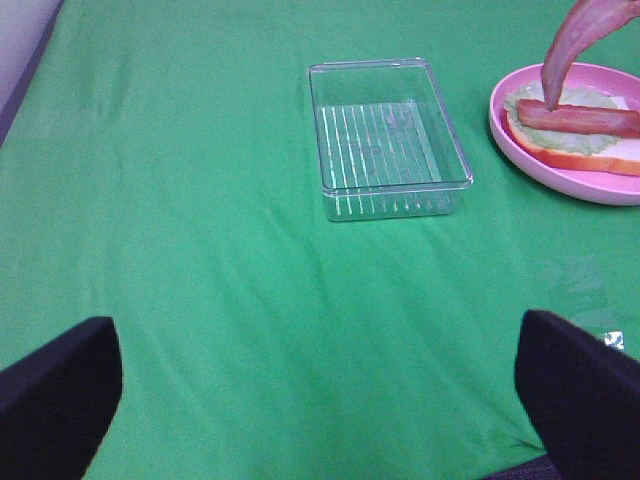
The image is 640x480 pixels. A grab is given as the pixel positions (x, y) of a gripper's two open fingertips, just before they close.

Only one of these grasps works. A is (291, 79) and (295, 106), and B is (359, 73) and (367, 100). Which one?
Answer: B

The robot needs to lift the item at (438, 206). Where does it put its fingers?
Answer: [[415, 129], [458, 127]]

